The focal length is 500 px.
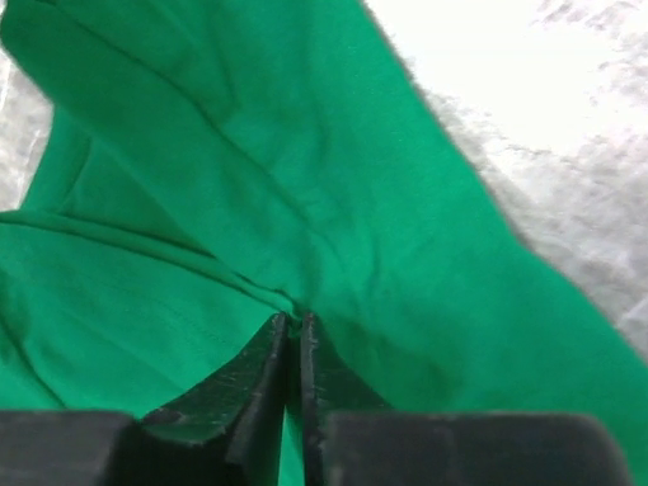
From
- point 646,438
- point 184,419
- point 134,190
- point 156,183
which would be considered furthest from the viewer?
point 134,190

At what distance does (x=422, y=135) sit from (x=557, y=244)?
4.7cm

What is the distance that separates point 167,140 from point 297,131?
39 mm

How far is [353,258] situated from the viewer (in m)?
0.149

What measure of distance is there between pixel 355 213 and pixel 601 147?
0.066 metres

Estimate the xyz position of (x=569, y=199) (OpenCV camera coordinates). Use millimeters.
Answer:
(64, -11, 132)

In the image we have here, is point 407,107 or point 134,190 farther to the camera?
point 134,190

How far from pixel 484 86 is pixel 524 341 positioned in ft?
0.227

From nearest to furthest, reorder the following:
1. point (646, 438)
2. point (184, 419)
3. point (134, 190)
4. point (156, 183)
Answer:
point (184, 419) < point (646, 438) < point (156, 183) < point (134, 190)

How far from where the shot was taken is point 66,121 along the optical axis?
0.614ft

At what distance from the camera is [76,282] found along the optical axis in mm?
186

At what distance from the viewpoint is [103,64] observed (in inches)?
5.49

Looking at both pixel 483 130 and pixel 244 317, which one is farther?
pixel 244 317

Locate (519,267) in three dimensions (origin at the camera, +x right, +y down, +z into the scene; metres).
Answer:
(0.051, 0.006, 0.132)

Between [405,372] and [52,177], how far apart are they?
153 mm

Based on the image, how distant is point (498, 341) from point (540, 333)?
11 millimetres

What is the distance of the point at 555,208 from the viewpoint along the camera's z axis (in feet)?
0.439

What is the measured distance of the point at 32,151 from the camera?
0.700 ft

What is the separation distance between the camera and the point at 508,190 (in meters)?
0.138

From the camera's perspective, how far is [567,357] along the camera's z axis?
0.129 m

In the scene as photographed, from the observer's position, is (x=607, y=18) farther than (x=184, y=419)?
Yes

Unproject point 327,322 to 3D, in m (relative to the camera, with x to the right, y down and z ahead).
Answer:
(0.001, 0.025, 0.156)

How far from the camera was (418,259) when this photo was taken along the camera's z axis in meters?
0.140
